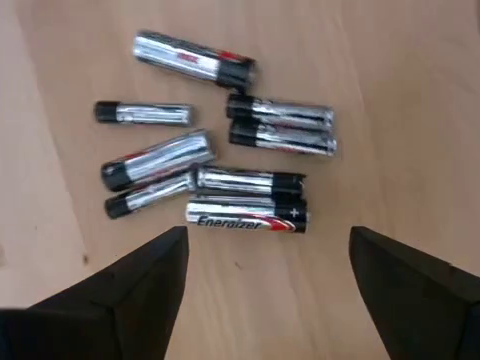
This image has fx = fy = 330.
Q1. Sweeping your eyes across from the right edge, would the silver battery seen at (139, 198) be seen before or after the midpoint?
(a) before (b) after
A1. b

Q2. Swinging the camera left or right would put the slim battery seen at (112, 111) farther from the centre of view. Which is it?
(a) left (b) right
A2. b

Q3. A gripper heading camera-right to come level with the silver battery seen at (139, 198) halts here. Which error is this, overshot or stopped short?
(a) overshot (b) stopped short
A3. a

